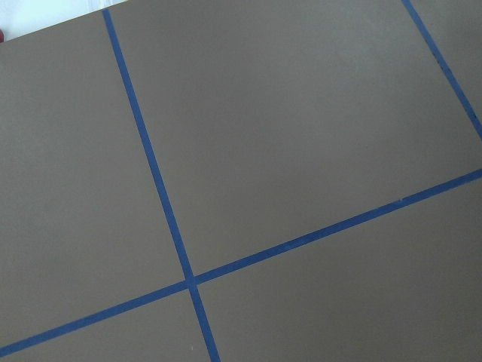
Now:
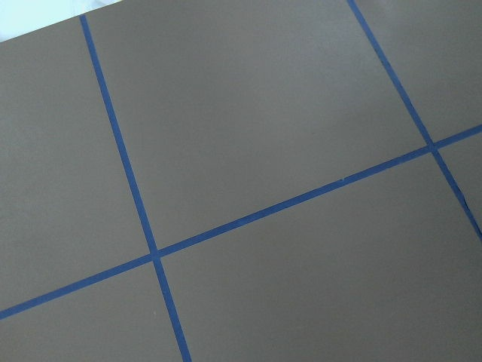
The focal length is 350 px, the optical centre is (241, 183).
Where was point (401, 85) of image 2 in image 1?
[463, 94]
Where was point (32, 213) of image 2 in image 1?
[52, 232]
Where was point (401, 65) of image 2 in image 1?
[463, 72]
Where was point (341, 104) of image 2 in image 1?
[397, 114]
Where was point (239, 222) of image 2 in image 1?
[285, 246]
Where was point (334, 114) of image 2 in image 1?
[390, 125]
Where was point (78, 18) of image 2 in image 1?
[101, 13]
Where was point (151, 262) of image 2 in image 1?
[187, 290]
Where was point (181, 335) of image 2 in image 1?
out of view
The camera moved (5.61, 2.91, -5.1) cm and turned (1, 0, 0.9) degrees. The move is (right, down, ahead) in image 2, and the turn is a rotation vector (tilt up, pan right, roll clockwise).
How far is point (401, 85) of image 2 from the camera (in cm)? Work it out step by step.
Same point in image 1: (463, 94)
Lens distortion: small
With the camera's turn undone = (463, 94) rotated by (-1, 0, -0.9) degrees = (461, 97)
Parallax in x = 461 - 401 = 60 px
Pixels from centre = 461 - 241 = 220 px
Depth = (focal length * move right - pixels from centre * move ahead) / parallax = (350 * 5.61 - 220 * (-5.1)) / 60 = (1963.5 - (-1122)) / 60 = 3085.5 / 60 = 51.4 cm
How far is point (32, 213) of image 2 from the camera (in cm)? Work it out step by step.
Same point in image 1: (52, 232)
Lens distortion: small
With the camera's turn undone = (52, 232) rotated by (-1, 0, -0.9) degrees = (52, 241)
Parallax in y = 241 - 213 = 28 px
Pixels from centre = 241 - 183 = 58 px
Depth = (focal length * move down - pixels from centre * move ahead) / parallax = (350 * 2.91 - 58 * (-5.1)) / 28 = (1018.5 - (-295.8)) / 28 = 1314.3 / 28 = 46.9 cm
